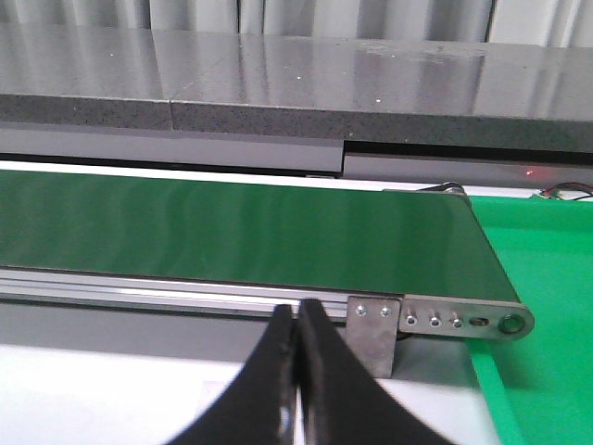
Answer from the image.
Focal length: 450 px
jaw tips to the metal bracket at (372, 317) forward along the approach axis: 5.9 inches
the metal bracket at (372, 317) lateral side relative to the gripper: Right
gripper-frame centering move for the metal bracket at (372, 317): 1.9 inches to the right, 3.7 inches down
